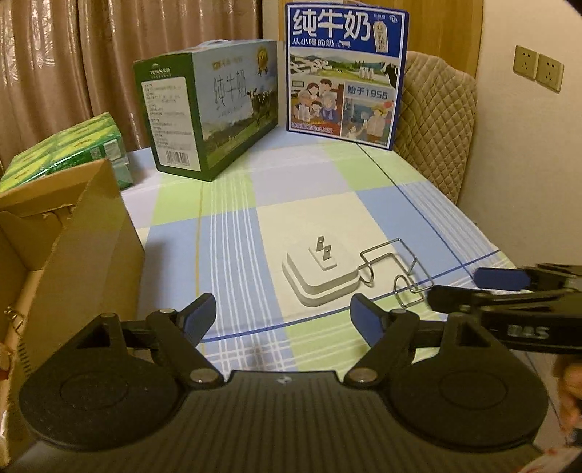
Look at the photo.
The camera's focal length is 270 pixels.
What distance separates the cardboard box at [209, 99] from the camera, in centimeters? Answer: Around 34.4 cm.
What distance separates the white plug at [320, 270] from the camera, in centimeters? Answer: Around 24.4 cm.
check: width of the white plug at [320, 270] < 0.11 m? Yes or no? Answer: Yes.
